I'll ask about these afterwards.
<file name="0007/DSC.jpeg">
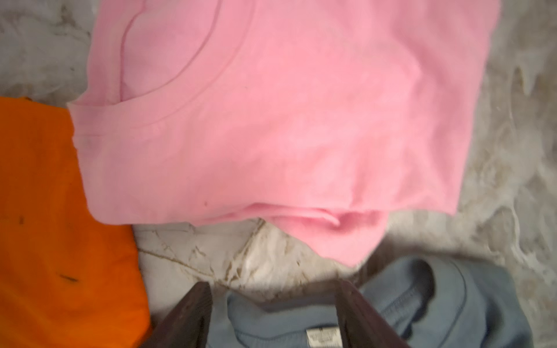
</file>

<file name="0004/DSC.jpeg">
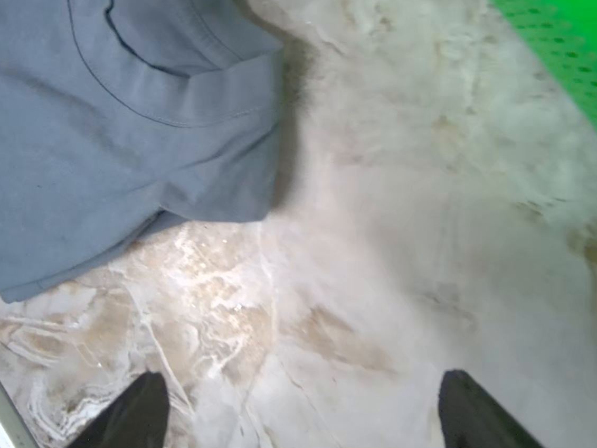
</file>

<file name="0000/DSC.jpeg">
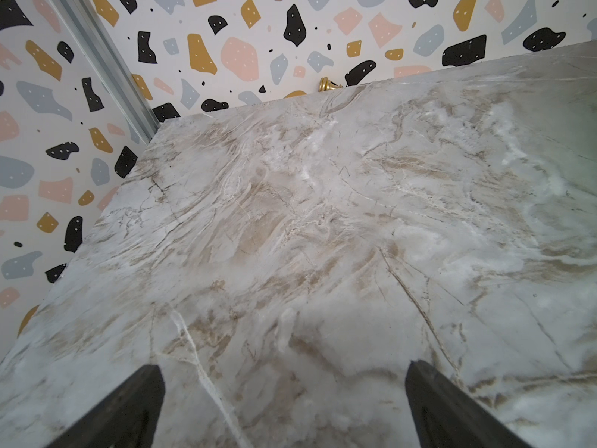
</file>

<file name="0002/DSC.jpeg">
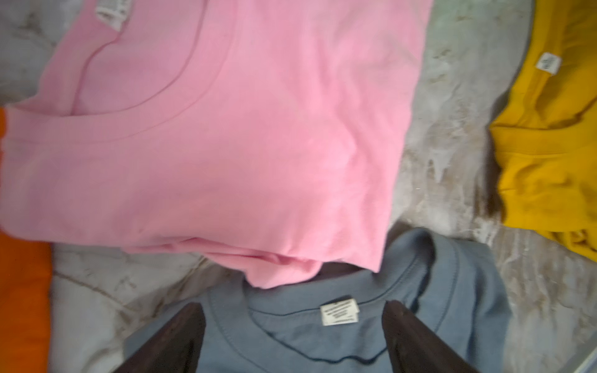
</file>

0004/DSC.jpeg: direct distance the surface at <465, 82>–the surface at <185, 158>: 15 centimeters
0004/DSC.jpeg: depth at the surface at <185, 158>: 19 centimeters
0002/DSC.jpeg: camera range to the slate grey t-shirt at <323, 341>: 16 centimeters
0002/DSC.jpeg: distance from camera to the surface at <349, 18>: 15 centimeters
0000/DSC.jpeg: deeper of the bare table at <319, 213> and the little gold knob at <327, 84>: the little gold knob
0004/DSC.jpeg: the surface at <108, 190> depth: 22 centimeters
